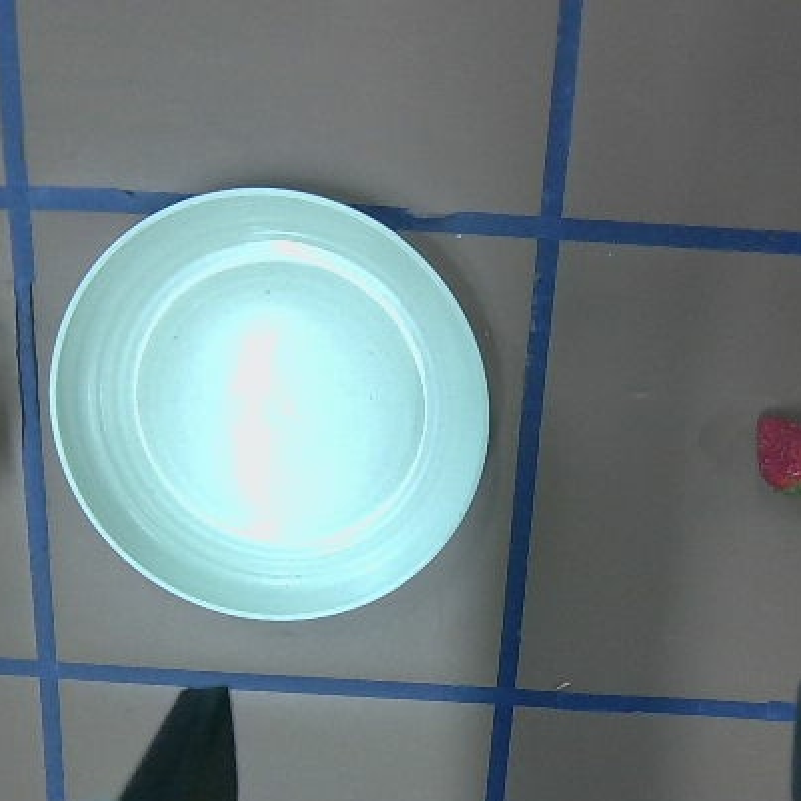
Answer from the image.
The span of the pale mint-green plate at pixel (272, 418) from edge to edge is 0.193 m.
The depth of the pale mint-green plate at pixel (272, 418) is 0.433 m.
